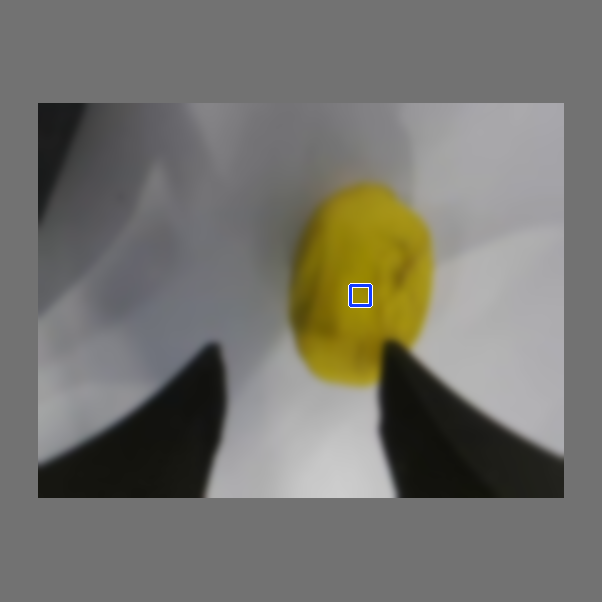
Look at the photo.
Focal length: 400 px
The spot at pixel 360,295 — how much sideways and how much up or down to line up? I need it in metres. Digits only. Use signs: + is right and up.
+0.019, +0.021

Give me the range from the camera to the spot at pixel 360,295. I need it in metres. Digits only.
0.120

